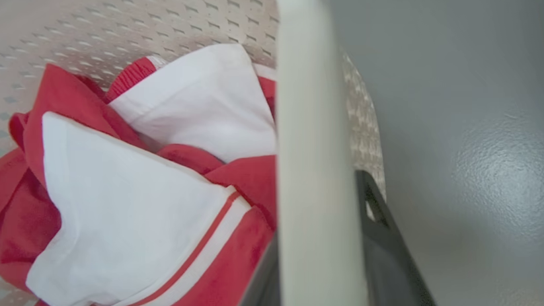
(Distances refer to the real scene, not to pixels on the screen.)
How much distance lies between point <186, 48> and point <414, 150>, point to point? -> 147mm
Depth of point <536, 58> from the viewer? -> 156mm
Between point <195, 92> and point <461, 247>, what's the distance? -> 175mm
